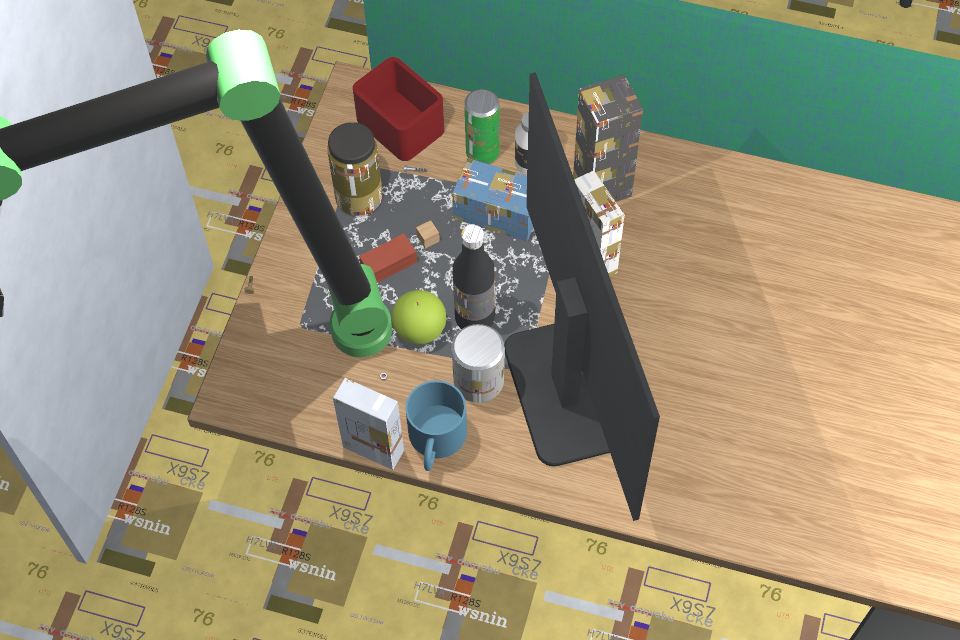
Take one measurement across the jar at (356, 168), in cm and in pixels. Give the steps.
Actual size ≈ 7.0 cm
Opposite edges: (331, 172), (378, 165)
Size in the image = sqrt((378 - 331)^2 + (172 - 165)^2) = 48 px
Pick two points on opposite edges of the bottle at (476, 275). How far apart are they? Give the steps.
Actual size ≈ 5.8 cm
Opposite edges: (453, 277), (494, 275)
Size in the image = sqrt((494 - 453)^2 + (277 - 275)^2) = 41 px
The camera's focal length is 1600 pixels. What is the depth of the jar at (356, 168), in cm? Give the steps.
Distance = focal length * actual size / size in the image = 1600 * 7.0 / 48 = 233.3 cm
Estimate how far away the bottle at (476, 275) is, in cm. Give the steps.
Distance = focal length * actual size / size in the image = 1600 * 5.8 / 41 = 226.3 cm
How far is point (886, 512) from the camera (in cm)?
222.8
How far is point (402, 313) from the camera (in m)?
2.313
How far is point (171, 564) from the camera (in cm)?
309.0
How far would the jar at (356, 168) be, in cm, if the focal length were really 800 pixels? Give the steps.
Distance = focal length * actual size / size in the image = 800 * 7.0 / 48 = 116.7 cm
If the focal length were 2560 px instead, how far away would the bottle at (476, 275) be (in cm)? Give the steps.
Distance = focal length * actual size / size in the image = 2560 * 5.8 / 41 = 362.1 cm
